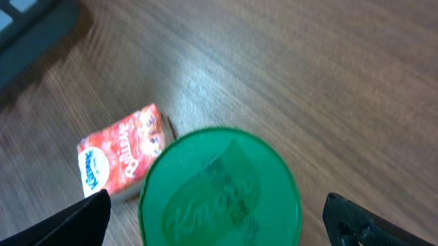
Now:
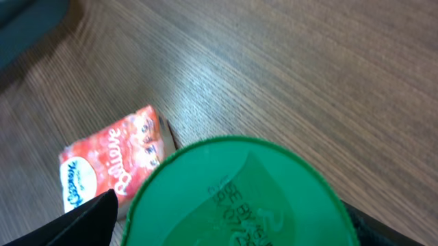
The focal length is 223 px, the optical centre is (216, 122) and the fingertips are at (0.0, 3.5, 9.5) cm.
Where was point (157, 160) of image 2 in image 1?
[159, 149]
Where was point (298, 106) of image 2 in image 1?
[280, 104]
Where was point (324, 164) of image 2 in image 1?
[300, 153]
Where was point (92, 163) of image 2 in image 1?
[105, 152]
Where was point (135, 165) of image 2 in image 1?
[141, 153]
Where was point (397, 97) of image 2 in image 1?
[362, 97]
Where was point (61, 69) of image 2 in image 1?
[74, 72]
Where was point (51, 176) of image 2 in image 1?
[68, 164]
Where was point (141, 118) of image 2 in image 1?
[146, 114]
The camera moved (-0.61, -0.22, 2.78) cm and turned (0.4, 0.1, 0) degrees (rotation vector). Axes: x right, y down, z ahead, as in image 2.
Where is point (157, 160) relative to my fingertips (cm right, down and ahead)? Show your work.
Same point in image 1: (159, 149)
Lens distortion: small
Without the rotation = (159, 149) rotated by (-0.4, -0.1, 0) degrees = (159, 151)
Parallax in y = 151 - 160 = -9 px, too small to triangulate
Estimated depth ≈ 12.9 cm
Right of the camera = (x - centre x) * depth / focal length = (157 - 216) * 12.9 / 223 = -3.4 cm
Down from the camera = (y - centre y) * depth / focal length = (160 - 122) * 12.9 / 223 = 2.2 cm
Offset = (right, down, depth) - fingertips = (-3.4, 2.2, 12.9) - (0.0, 3.5, 9.5) = (-3.4, -1.3, 3.4) cm
Is that point where the fingertips would close? no
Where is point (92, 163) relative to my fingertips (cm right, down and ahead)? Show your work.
Same point in image 1: (105, 152)
Lens distortion: small
Without the rotation = (105, 152) rotated by (-0.4, -0.1, 0) degrees = (104, 154)
Parallax in x = 104 - 92 = 12 px
Pixels from centre = 104 - 216 = -112 px
Depth = (focal length * move right - pixels from centre * move ahead) / parallax = (223 * (-0.61) - (-112) * 2.78) / 12 = (-136.03 - (-311.36)) / 12 = 175.33 / 12 = 14.6 cm
Right of the camera ≈ -8.3 cm
Down from the camera ≈ 2.7 cm
Offset = (right, down, depth) - fingertips = (-8.3, 2.7, 14.6) - (0.0, 3.5, 9.5) = (-8.3, -0.8, 5.1) cm
Is that point where the fingertips would close? no
